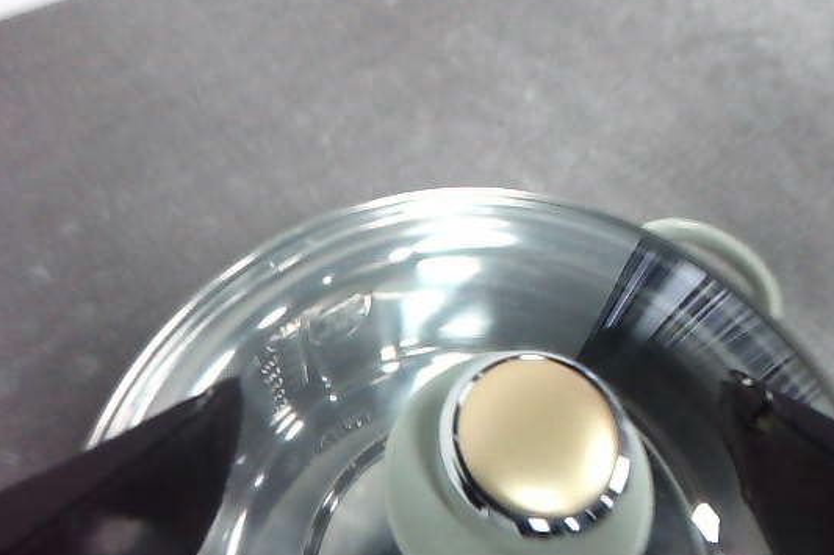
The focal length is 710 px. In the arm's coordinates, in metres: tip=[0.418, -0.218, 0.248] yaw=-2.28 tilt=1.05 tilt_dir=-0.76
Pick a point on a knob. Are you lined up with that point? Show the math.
Knob: pixel (539, 441)
Going straight down, the gripper lands at: (468, 483)
Gap right in the picture ≈ 0.016 m
Gap up in the picture ≈ 0.010 m
Picture right, in the arm's axes = (cos(yaw), sin(yaw)) = (cos(-2.28), sin(-2.28)) = (-0.651, -0.759)
Picture up, in the arm's axes = (-sin(yaw), cos(yaw)) = (0.759, -0.651)
Move = gap right * picture right + gap up * picture up = 0.016 * (-0.651, -0.759) + 0.010 * (0.759, -0.651) = (-0.003, -0.019) m
Target = tip + move = (0.418, -0.218) + (-0.003, -0.019) = (0.415, -0.237) m
Distance to move = sqrt((-0.003)^2 + (-0.019)^2) = 0.019 m
Lined up (within 0.02 m)? 0.019 < 0.02, so yes
